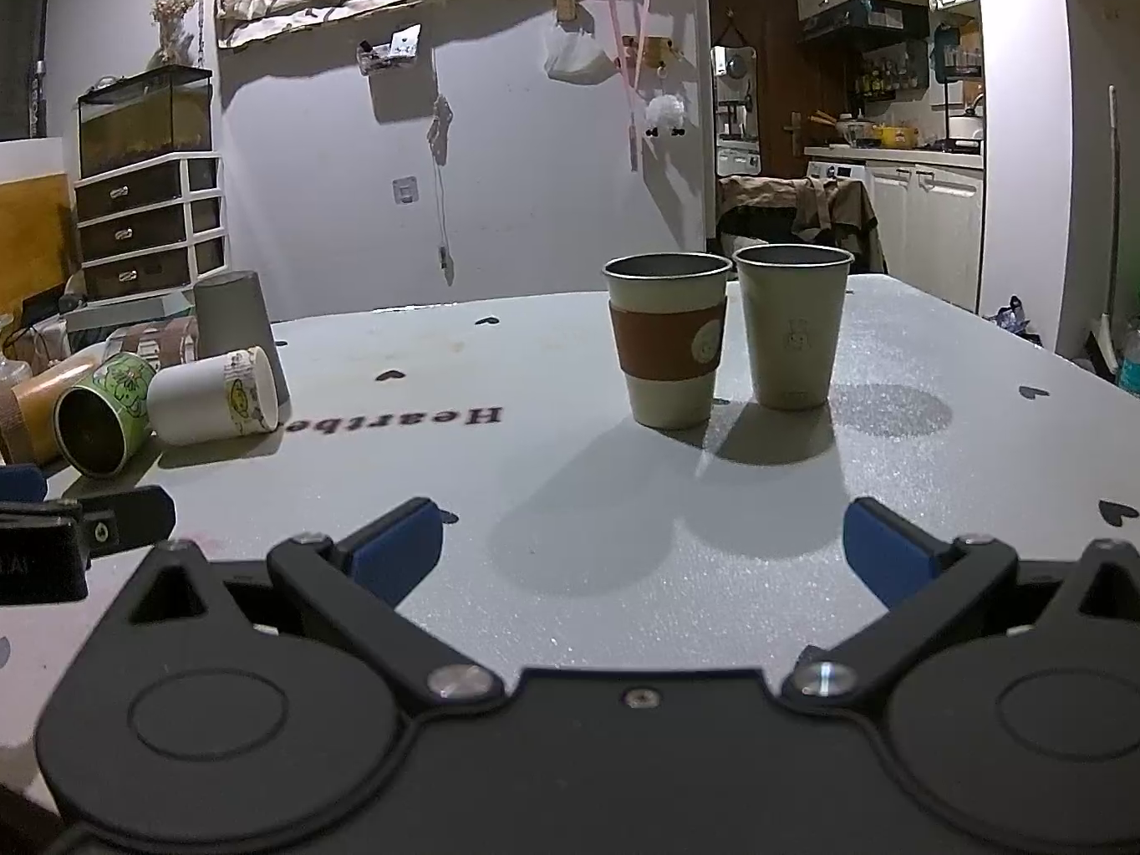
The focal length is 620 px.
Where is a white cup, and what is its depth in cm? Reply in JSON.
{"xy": [794, 287], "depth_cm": 37.7}
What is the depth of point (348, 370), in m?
0.528
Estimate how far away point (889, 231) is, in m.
2.464
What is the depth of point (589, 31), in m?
1.177
